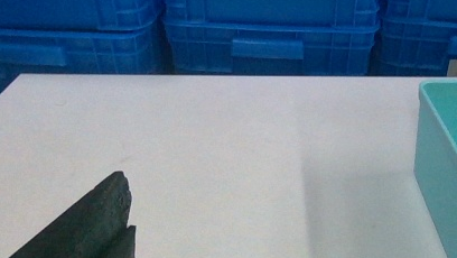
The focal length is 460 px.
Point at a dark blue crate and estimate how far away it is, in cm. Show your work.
Pixel: (240, 49)
Endpoints: (171, 45), (370, 52)
Size in the image = sqrt((370 - 171)^2 + (52 - 45)^2) = 199 px
Actual size: about 29.4 cm
Depth = focal length * actual size / size in the image = 460 * 29.4 / 199 = 68.0 cm
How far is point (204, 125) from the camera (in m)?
0.53
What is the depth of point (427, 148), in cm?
40.5
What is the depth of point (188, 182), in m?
0.45
